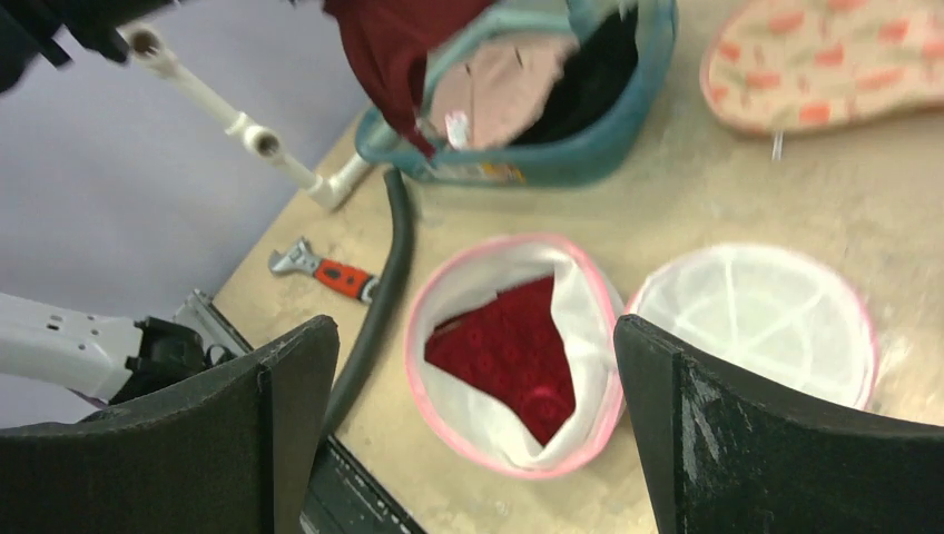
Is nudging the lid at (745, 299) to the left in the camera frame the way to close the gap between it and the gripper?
yes
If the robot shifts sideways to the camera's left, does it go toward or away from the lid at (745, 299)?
away from
